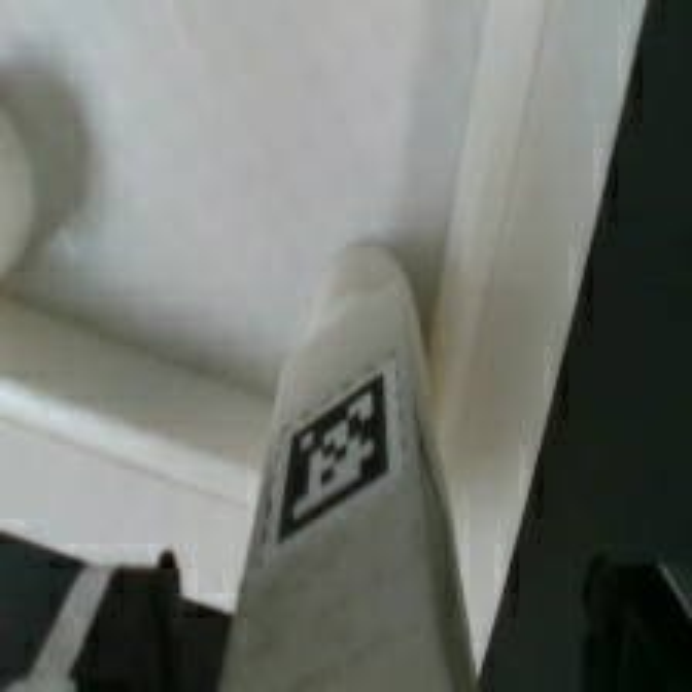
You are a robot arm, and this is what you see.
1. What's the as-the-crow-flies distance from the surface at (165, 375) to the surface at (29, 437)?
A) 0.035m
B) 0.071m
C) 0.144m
A
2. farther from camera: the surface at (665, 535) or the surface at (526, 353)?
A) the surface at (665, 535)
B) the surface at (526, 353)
A
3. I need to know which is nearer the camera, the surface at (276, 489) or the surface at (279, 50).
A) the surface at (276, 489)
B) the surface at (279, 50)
A
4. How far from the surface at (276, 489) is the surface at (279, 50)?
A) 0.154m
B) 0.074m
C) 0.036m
B
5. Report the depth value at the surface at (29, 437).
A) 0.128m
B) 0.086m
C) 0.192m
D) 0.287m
A
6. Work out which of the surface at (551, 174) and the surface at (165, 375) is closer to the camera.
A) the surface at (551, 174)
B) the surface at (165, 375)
A
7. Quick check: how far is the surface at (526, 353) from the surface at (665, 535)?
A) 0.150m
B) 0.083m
B
